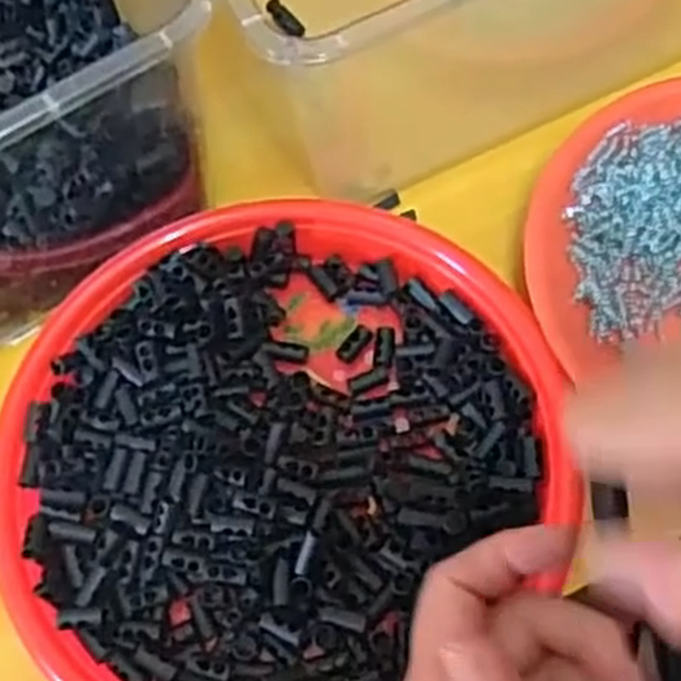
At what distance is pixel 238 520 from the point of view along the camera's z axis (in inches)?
14.99

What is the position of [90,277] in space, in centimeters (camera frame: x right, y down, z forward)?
(-11.1, -2.7, 42.6)

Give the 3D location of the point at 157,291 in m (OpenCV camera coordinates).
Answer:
(-0.080, -0.021, 0.420)

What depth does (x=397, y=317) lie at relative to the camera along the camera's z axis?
432 mm

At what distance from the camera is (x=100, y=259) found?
0.427m

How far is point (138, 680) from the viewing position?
0.370 m

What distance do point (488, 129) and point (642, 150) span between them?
0.097 metres

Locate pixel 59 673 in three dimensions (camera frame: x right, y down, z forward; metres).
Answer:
(-0.110, 0.131, 0.365)

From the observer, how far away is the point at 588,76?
0.508 metres

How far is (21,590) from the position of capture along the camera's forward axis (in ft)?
1.241

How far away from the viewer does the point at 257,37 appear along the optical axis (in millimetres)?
328

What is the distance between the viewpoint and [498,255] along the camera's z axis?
0.448 m

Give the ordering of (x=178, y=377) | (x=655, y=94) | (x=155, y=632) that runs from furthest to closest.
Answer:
(x=655, y=94), (x=178, y=377), (x=155, y=632)

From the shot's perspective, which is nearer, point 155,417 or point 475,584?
point 475,584

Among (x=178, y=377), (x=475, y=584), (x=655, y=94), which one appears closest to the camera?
(x=475, y=584)

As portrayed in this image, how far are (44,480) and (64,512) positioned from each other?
1.6 centimetres

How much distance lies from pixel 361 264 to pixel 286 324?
45 millimetres

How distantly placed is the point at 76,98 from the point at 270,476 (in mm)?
166

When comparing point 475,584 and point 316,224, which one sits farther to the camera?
point 316,224

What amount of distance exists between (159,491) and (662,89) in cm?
29.9

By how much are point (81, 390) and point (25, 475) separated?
44 mm

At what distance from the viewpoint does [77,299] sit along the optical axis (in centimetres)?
42.3

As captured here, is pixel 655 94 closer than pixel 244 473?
No
